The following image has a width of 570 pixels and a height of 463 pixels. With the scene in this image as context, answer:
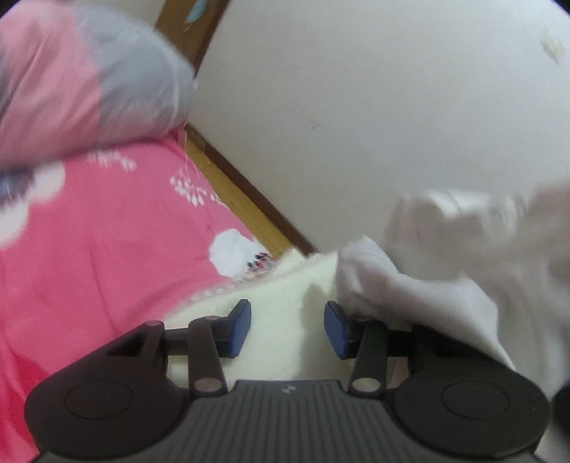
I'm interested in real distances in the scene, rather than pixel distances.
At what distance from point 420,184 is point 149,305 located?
901mm

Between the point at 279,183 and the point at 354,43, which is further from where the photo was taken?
the point at 279,183

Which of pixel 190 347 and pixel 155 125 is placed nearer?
pixel 190 347

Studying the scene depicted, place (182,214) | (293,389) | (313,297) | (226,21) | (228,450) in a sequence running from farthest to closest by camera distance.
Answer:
(226,21) → (182,214) → (313,297) → (293,389) → (228,450)

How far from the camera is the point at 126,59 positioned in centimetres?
30.6

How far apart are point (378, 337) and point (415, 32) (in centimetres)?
103.6

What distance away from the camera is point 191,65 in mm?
1344

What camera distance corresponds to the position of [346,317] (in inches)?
4.01

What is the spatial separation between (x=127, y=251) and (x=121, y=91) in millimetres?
265

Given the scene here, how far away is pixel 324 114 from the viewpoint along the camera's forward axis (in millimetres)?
998

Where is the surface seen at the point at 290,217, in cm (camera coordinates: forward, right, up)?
(125.4, 2.3, 6.6)

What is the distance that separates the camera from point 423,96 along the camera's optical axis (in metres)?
0.746

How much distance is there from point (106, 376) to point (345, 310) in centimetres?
9.2

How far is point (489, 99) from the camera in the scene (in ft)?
1.968

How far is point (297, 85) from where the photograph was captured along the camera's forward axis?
1.025 m

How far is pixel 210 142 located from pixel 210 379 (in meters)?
1.552

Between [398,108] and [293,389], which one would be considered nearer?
[293,389]

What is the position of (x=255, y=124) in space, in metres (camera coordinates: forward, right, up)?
(1.220, -0.143, 0.519)

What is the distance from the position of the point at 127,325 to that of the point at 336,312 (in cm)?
20.4

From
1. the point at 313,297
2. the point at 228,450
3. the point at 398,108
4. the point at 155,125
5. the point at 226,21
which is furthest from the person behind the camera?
the point at 226,21

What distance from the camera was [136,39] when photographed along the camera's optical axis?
1.035 feet

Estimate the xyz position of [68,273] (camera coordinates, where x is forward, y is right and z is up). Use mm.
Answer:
(207, -224, -39)

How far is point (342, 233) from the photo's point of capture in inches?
43.41
